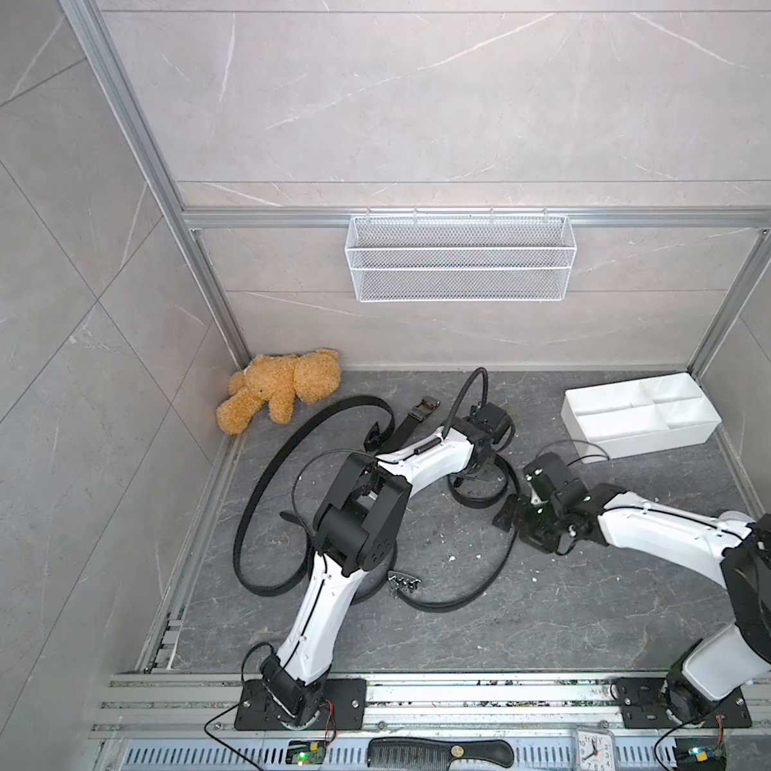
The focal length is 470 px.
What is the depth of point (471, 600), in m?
0.851
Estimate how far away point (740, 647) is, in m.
0.528
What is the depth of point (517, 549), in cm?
90.8
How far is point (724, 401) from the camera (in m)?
1.188
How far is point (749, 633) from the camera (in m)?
0.480
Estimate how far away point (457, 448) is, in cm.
70.7
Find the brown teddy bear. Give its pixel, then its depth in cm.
(309, 376), 108.1 cm
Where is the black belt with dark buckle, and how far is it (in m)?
(385, 438), 1.073 m
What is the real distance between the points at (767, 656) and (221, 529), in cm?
92.3
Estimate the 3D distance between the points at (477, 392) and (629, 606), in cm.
58.5
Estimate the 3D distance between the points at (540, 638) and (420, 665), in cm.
21.3
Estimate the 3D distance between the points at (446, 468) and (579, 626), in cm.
40.7
